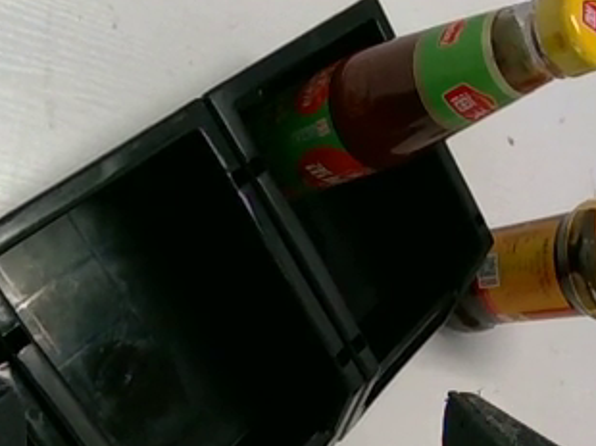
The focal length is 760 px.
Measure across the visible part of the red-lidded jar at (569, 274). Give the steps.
True size ≈ 5.5 cm
Opposite edges: (566, 215), (572, 316)
Apparent size = √((572 - 566)² + (316 - 215)²) = 101 px
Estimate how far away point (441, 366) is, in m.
0.481
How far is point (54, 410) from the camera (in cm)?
24.9
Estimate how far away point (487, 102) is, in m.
0.283
